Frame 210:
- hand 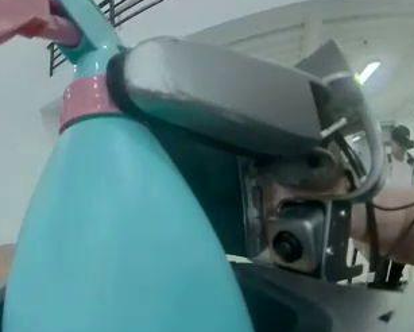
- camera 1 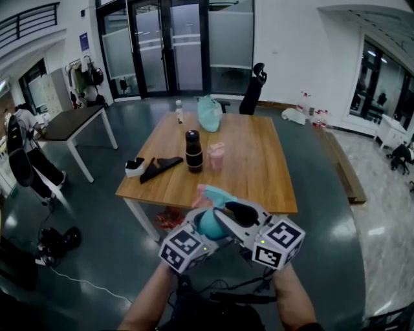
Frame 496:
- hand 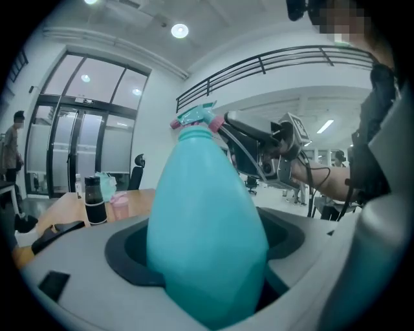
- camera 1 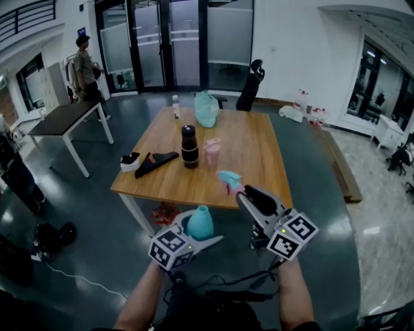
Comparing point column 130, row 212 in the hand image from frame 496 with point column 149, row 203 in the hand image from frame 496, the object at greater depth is point column 149, row 203 in the hand image from frame 496.
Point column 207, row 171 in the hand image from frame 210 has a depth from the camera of 10.9 cm.
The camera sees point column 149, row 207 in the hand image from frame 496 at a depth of 60.7 cm.
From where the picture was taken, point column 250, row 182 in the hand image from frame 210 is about 10.9 cm away.
